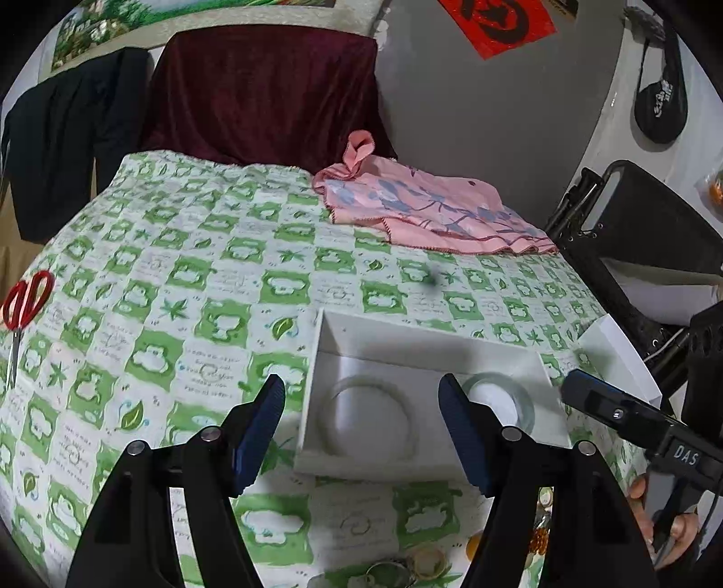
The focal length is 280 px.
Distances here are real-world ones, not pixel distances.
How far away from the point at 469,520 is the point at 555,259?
0.591m

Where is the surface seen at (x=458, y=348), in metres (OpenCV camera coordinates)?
(0.072, 0.030, 0.199)

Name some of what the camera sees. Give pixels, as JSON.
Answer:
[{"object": "white box lid", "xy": [619, 358]}, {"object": "white open box", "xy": [316, 398]}, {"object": "pink garment", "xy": [429, 217]}]

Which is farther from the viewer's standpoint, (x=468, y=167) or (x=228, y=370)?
(x=468, y=167)

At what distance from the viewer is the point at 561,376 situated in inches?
9.97

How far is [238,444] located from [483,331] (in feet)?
0.864

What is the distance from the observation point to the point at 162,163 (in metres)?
0.350

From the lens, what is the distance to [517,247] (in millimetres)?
443

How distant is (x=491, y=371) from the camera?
22.6 cm

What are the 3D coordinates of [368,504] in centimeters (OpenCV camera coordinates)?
(0.3, 11.5, 13.4)

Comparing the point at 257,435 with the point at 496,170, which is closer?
the point at 257,435

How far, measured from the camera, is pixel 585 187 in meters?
0.599

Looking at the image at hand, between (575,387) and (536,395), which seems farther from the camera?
(536,395)

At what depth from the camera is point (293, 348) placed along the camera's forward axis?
199mm

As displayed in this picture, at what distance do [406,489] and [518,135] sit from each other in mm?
887

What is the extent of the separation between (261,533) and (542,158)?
1024mm

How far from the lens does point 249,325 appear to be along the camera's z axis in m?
0.202

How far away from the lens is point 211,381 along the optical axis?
6.33 inches
